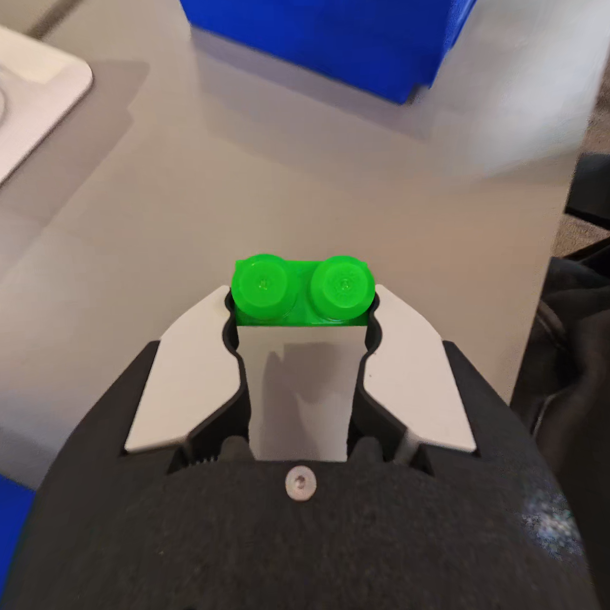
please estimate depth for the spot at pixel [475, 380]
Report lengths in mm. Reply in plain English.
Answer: The spot at pixel [475, 380] lies at roughly 75 millimetres from the camera.
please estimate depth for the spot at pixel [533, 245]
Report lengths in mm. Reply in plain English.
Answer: The spot at pixel [533, 245] lies at roughly 230 millimetres from the camera.
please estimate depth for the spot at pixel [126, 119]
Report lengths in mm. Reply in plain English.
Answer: The spot at pixel [126, 119] lies at roughly 262 millimetres from the camera.
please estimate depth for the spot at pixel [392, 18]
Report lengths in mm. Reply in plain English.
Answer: The spot at pixel [392, 18] lies at roughly 205 millimetres from the camera.
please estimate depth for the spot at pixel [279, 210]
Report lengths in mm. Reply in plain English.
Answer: The spot at pixel [279, 210] lies at roughly 238 millimetres from the camera.
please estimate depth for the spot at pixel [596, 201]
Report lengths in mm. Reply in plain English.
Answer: The spot at pixel [596, 201] lies at roughly 262 millimetres from the camera.
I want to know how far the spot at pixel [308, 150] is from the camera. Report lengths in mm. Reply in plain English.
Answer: In this image, the depth of the spot at pixel [308, 150] is roughly 254 millimetres.
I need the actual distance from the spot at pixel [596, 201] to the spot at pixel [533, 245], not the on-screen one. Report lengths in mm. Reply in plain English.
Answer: The segment joining the spot at pixel [596, 201] and the spot at pixel [533, 245] has a length of 111 millimetres.
